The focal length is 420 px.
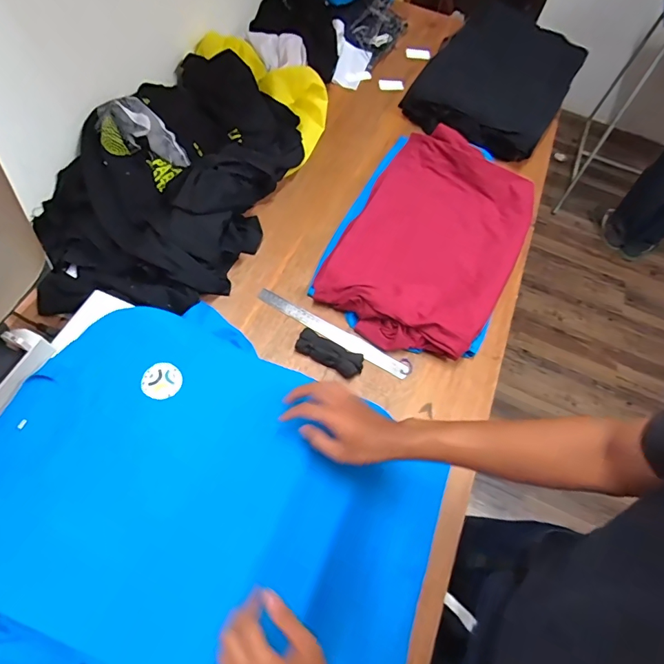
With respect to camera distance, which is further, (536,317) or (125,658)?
(536,317)

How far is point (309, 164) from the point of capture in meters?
1.020

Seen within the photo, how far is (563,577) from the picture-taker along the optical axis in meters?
0.414

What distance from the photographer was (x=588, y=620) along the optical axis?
370mm

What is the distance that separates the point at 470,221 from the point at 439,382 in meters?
0.402

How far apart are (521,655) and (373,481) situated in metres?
0.320

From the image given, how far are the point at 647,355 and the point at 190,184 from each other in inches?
77.74

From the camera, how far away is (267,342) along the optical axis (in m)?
0.796

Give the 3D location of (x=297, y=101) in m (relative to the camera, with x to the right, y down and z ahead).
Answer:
(-0.084, -0.555, 1.019)

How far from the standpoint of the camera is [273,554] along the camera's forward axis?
2.172ft

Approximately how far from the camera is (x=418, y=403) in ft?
2.532

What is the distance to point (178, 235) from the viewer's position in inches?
29.87

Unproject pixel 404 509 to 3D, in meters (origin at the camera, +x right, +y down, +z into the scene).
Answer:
(0.118, 0.289, 0.689)

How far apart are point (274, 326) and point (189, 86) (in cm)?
57.1

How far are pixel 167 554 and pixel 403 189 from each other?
33.39 inches

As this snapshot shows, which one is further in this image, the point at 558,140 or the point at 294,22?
the point at 558,140

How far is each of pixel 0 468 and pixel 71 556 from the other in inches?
5.91

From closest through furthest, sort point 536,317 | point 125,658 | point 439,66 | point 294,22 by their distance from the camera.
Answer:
point 125,658, point 439,66, point 294,22, point 536,317

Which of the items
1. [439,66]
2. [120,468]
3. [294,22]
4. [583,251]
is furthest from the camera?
[583,251]

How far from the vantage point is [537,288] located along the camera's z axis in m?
1.929

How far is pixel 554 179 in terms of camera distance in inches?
86.12

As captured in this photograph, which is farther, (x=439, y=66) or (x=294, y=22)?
(x=294, y=22)

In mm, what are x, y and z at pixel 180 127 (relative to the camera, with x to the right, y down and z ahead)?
(-320, -431, 891)
